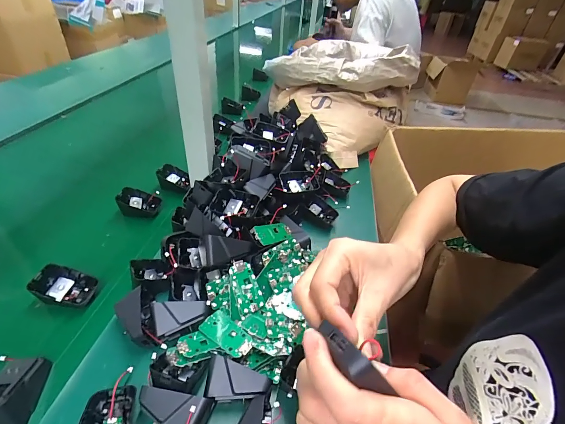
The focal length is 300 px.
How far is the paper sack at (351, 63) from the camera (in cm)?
77.9
